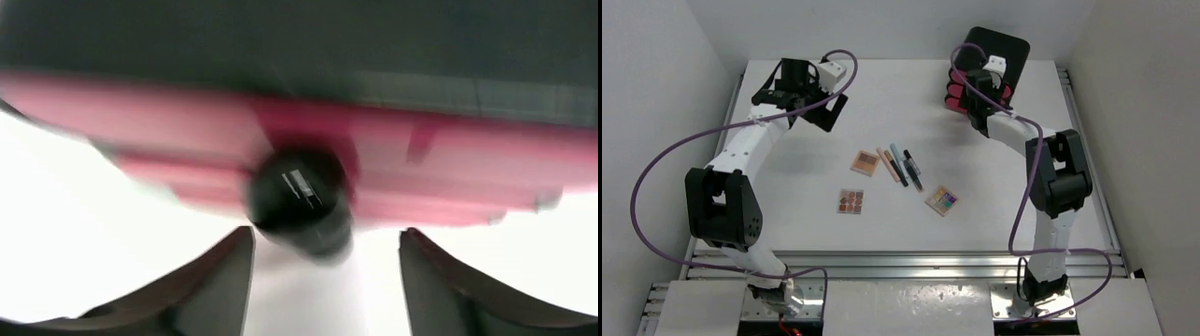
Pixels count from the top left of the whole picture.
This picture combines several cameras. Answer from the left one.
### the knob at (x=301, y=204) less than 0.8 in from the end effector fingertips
Nope

